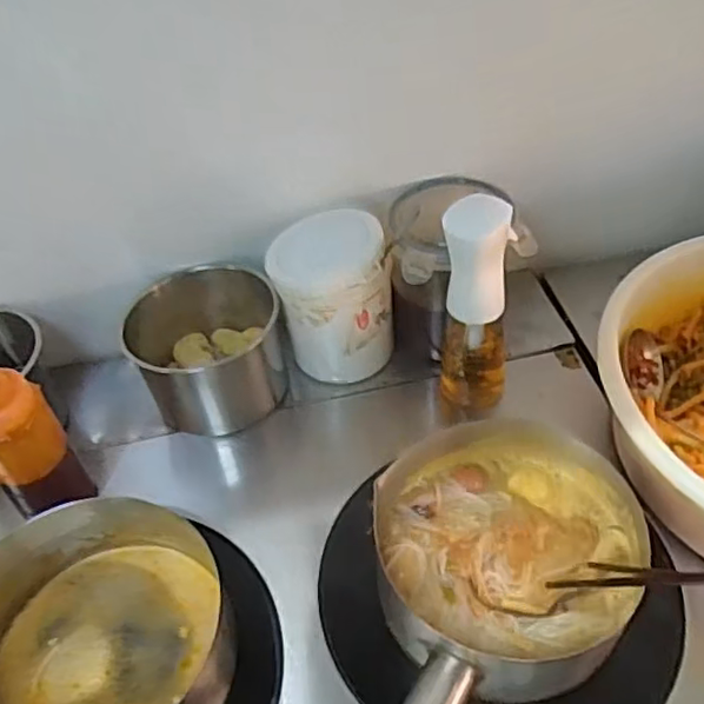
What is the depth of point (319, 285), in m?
0.683
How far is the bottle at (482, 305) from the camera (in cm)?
66.0
